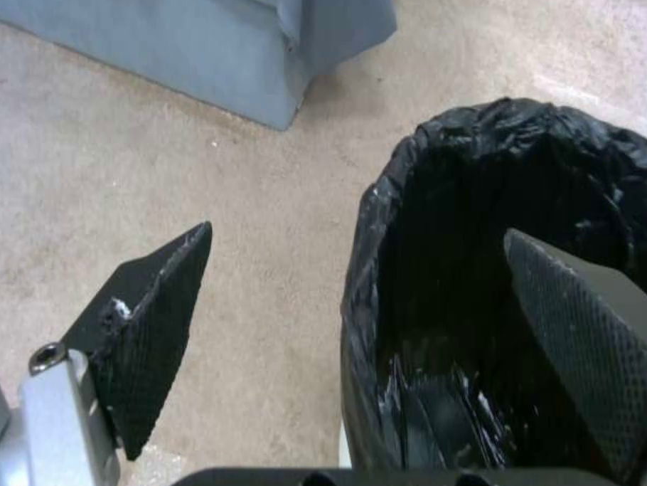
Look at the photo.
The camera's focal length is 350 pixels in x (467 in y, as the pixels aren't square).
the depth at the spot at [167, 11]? About 45.8 centimetres.
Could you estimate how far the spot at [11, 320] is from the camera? About 38.1 centimetres.
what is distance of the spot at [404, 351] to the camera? About 37.6 centimetres.
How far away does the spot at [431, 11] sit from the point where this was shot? About 72.1 centimetres.
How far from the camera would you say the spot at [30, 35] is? About 58.5 centimetres.
